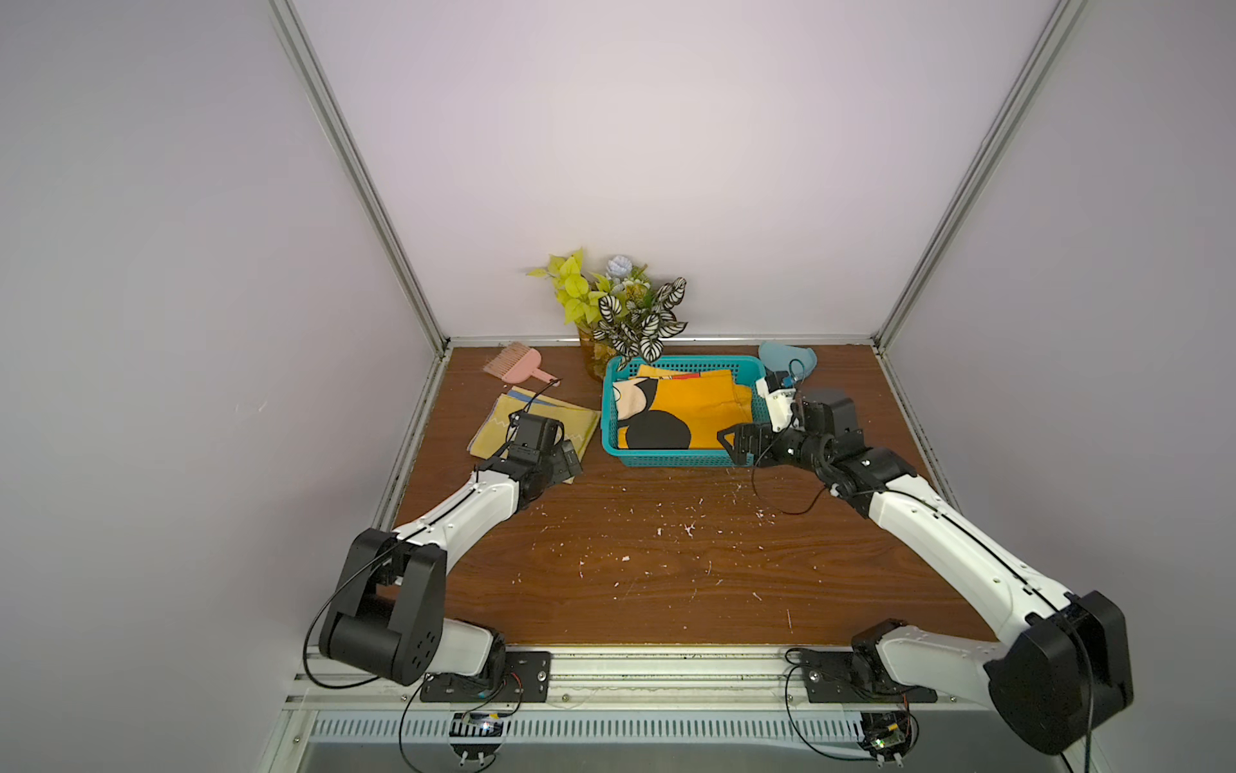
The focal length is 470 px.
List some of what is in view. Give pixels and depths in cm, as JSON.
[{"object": "artificial potted plant", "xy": [624, 313], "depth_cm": 93.6}]
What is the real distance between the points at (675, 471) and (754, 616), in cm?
30.6
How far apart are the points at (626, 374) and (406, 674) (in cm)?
72.9
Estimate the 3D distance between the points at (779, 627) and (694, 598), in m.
0.150
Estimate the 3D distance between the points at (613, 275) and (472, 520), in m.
0.615
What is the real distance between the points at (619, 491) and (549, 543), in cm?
17.2
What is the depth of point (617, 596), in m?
0.833
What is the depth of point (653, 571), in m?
0.856
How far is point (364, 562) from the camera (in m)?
0.446
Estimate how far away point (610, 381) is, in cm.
102.4
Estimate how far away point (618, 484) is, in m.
0.971
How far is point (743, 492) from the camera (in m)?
0.959
